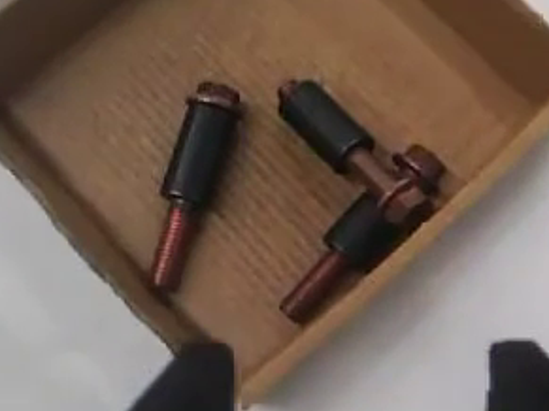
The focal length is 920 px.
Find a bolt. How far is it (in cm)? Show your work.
Location: (214, 108)
Endpoints: (158, 288), (221, 85)
Span in pixels = sqrt((221 - 158)^2 + (288 - 85)^2) = 213 px
Real span ≈ 7.2 cm
Depth = focal length * real span / span in pixels = 920 * 7.2 / 213 = 31.1 cm
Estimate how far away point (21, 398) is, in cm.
30.5
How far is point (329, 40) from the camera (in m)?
0.34
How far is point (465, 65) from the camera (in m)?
0.34
